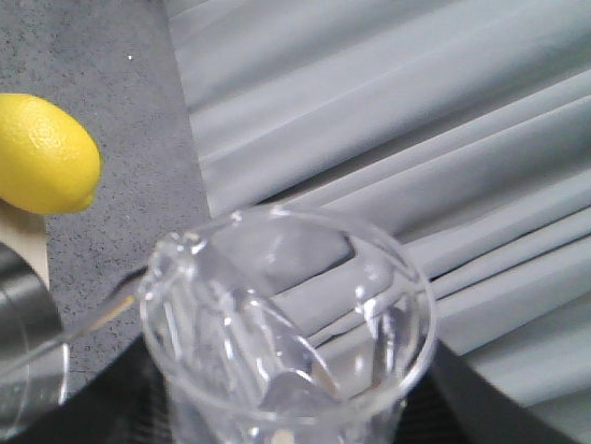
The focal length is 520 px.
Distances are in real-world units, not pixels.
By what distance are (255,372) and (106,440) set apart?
0.108 ft

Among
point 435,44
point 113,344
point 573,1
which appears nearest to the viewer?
point 113,344

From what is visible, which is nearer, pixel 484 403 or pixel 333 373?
pixel 484 403

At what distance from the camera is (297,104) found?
2.443ft

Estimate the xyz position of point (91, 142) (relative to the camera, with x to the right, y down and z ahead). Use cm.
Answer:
(-13.2, -5.1, 33.8)

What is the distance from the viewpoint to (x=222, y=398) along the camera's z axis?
0.302 ft

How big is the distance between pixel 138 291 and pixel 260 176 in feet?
0.889

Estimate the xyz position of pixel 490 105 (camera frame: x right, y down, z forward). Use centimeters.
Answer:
(23.9, -14.2, 64.6)

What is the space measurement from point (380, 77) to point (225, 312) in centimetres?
63.3

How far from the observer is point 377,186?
626 millimetres

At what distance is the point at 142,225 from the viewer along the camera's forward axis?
534 mm

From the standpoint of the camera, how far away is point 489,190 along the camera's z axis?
619mm

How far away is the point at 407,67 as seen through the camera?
66.7 centimetres

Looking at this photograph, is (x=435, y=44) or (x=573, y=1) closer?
(x=573, y=1)

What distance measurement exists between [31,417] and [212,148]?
0.657 metres

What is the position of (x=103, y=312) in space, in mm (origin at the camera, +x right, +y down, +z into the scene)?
(-154, 72, 425)

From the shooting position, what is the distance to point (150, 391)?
8.7cm

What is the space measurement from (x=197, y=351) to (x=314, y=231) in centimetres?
2.7

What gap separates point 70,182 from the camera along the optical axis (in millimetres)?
320

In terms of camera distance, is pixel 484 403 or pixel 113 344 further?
pixel 113 344

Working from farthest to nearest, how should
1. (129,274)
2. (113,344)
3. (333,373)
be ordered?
(129,274)
(113,344)
(333,373)

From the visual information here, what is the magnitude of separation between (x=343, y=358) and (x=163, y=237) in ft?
1.590

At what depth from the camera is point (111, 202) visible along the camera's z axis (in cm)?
49.5
